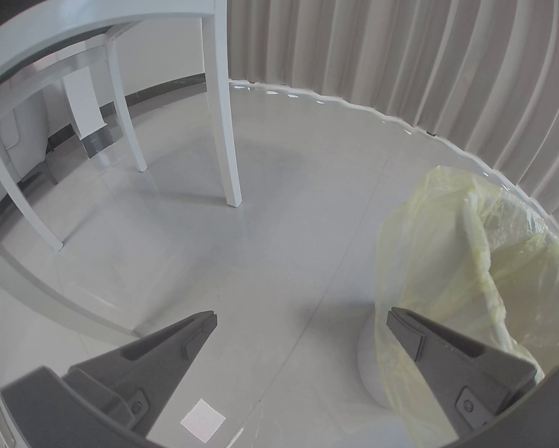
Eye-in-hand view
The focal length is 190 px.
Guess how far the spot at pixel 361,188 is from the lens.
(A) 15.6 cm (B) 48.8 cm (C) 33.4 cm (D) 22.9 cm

B

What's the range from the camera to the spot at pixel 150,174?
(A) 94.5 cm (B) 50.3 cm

B

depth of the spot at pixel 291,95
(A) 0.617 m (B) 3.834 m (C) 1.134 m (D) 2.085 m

C

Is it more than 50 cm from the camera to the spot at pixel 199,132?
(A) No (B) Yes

B

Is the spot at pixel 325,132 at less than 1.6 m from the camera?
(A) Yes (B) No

A

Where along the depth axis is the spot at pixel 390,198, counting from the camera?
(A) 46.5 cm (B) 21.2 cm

A

